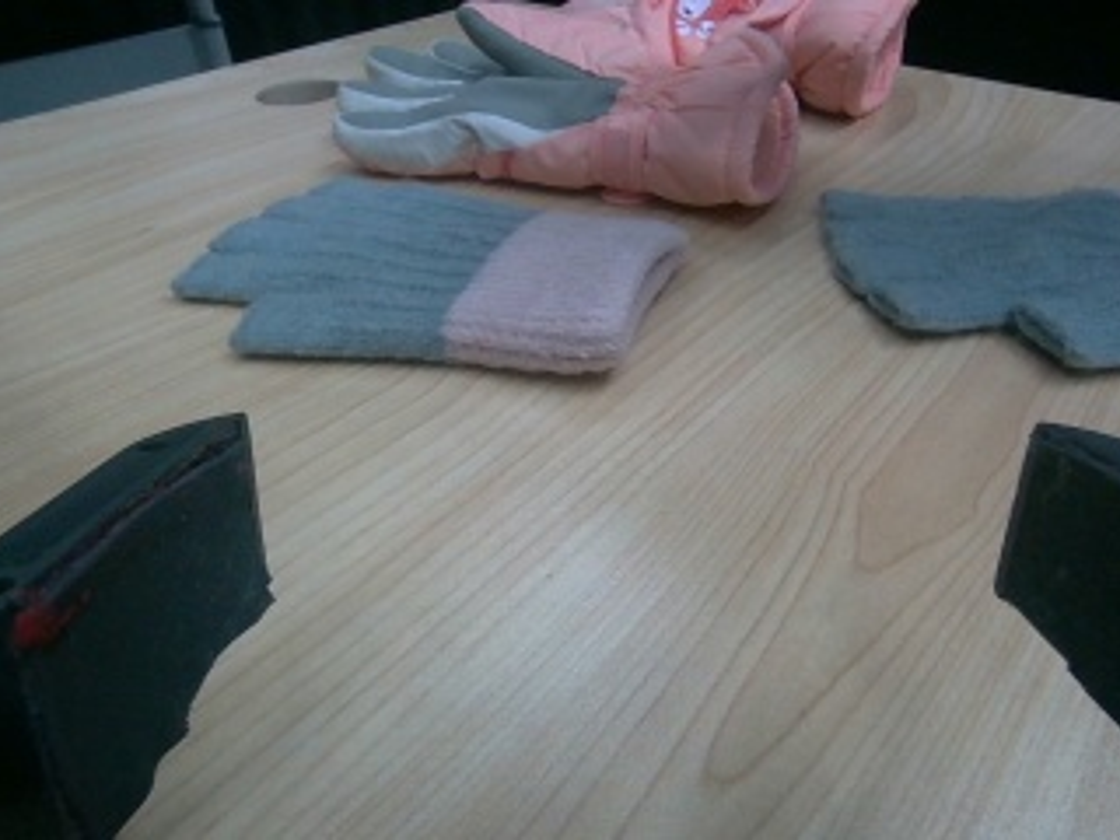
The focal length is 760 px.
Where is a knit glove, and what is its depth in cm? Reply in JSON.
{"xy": [376, 271], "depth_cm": 24.4}
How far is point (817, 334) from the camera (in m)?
0.23
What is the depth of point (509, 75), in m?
0.33
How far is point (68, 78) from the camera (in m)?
1.37
